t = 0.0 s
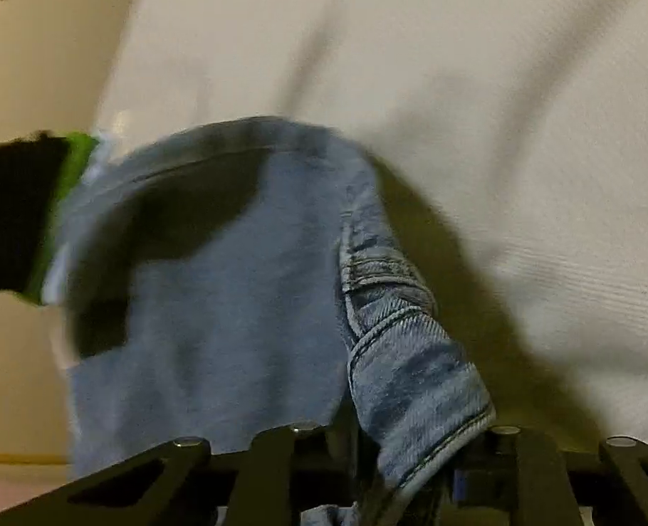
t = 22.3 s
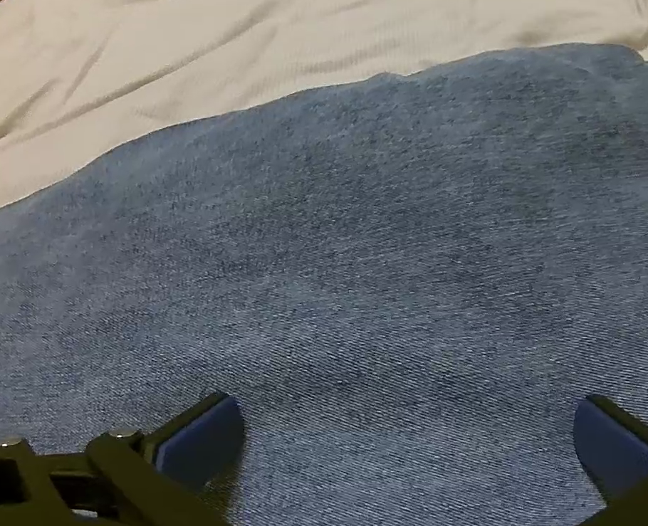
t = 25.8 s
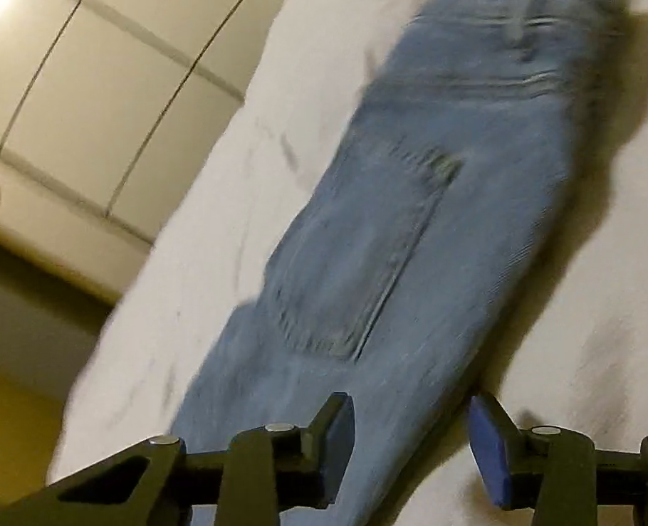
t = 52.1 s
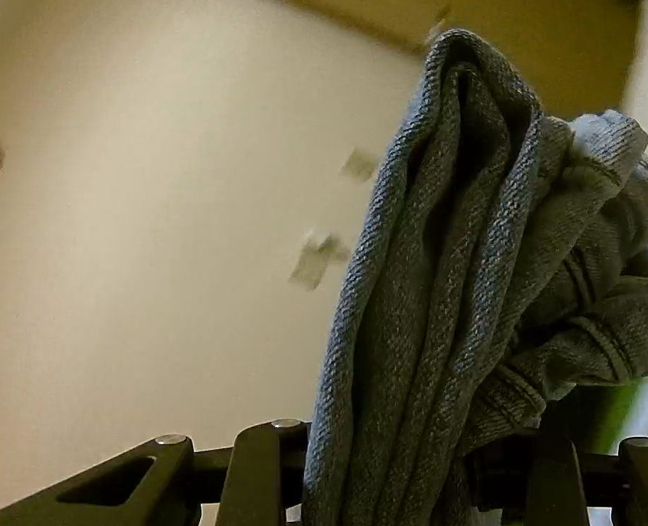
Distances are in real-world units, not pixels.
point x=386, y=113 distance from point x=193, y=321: 89 cm
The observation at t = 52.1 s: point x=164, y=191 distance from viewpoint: 162 cm
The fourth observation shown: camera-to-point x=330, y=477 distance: 9 cm
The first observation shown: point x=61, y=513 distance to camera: 6 cm
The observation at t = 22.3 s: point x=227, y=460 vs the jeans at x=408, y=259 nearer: point x=227, y=460
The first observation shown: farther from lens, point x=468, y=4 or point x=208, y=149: point x=208, y=149
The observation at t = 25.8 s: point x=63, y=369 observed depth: 299 cm
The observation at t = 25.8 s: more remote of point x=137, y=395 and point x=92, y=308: point x=92, y=308
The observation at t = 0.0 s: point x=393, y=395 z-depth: 11 cm
